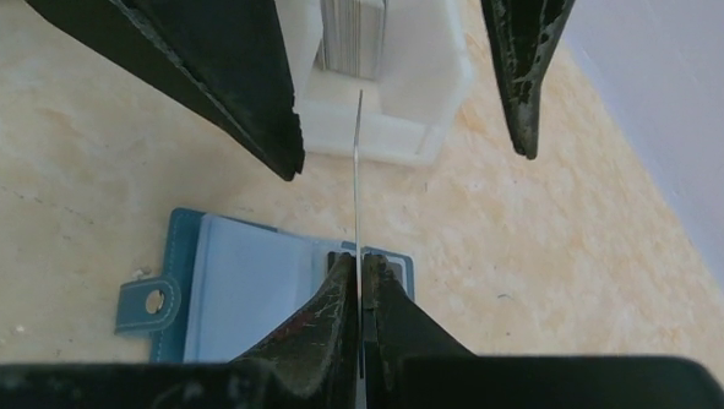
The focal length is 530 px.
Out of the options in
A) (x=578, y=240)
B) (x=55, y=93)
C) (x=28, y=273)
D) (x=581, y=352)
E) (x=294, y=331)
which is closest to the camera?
(x=294, y=331)

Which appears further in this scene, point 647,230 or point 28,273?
point 647,230

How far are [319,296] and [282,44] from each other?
8.1 centimetres

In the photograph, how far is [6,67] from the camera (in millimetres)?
244

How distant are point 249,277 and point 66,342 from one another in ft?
0.269

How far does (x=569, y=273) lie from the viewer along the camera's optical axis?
1.513 ft

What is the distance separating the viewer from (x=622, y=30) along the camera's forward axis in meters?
0.586

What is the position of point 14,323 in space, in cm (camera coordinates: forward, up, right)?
(21.6, -4.8, -13.9)

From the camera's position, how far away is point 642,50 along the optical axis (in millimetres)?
585

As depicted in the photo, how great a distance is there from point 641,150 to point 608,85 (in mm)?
91

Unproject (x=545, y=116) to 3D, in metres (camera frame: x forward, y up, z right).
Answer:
(0.524, 0.088, 0.185)

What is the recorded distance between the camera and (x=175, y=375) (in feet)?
0.111

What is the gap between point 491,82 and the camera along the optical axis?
0.487 metres

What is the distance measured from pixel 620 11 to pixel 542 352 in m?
0.403

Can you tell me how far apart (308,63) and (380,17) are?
72 millimetres

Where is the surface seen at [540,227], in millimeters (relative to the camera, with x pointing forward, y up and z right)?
(459, -20, 157)

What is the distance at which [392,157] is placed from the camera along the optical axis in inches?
12.99

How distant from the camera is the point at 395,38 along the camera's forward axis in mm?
379

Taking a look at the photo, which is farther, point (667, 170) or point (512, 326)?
point (667, 170)

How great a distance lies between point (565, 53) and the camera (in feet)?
1.971

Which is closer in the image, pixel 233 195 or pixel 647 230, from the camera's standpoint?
pixel 233 195

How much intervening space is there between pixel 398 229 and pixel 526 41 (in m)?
0.265

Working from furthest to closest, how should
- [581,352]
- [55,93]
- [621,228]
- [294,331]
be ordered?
[621,228]
[581,352]
[55,93]
[294,331]
